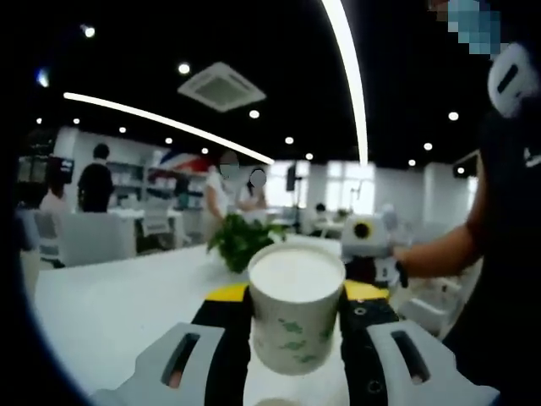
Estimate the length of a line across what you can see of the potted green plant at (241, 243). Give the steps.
Physical size ≈ 25.7 cm
Opposite edges: (225, 264), (260, 222)
Size in the image = √((260 − 225)² + (264 − 222)²) = 55 px
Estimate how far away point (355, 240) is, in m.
0.25
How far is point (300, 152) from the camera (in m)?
5.94
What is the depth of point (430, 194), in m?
4.20
